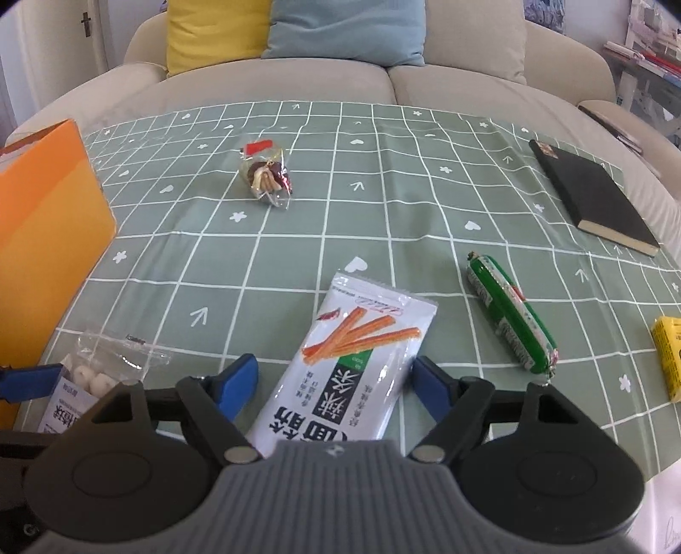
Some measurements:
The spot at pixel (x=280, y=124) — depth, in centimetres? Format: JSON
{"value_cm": 38.7}

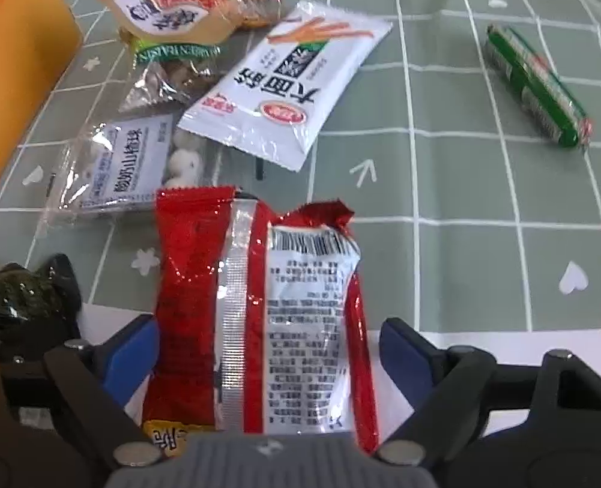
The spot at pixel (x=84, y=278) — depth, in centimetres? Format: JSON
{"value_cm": 19.9}

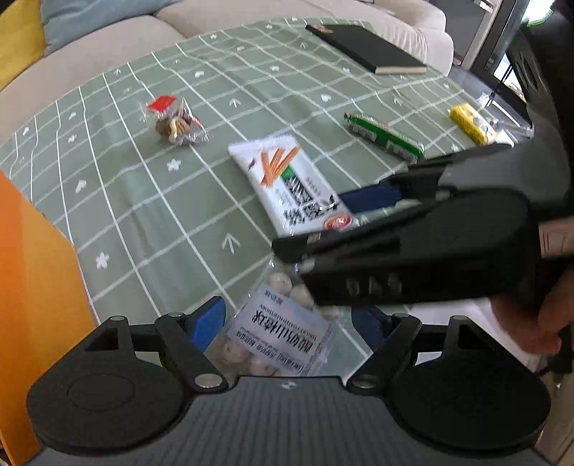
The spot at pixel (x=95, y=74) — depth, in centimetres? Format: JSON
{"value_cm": 31.4}

